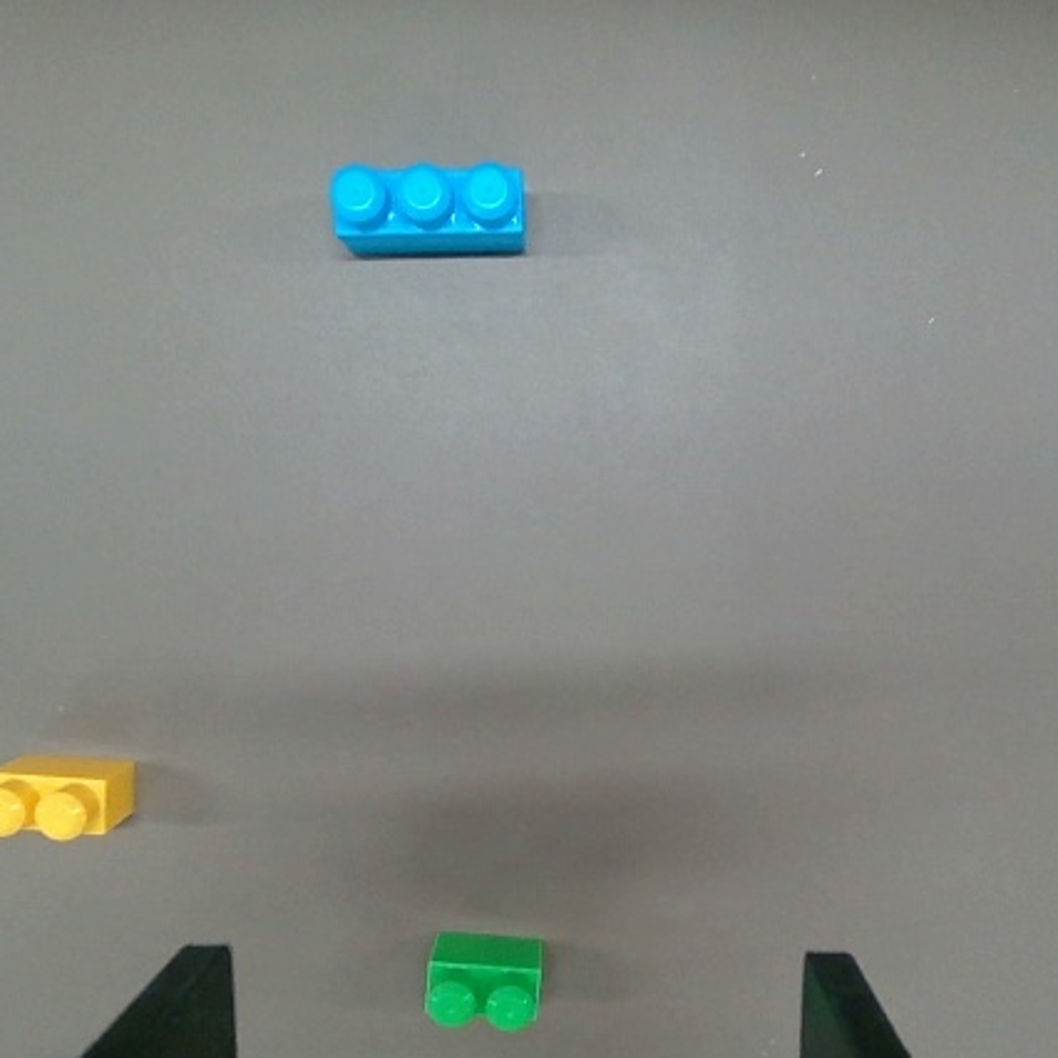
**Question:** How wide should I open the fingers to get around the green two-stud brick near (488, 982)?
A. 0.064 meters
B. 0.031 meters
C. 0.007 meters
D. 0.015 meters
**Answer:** A

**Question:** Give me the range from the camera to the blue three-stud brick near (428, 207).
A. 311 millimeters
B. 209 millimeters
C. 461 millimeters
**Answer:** C

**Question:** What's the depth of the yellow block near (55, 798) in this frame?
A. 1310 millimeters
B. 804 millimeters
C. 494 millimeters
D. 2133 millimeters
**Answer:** C

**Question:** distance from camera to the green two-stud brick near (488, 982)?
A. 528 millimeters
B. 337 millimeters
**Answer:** A

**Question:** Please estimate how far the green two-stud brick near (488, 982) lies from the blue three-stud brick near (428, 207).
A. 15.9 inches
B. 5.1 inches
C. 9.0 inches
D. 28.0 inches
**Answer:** A

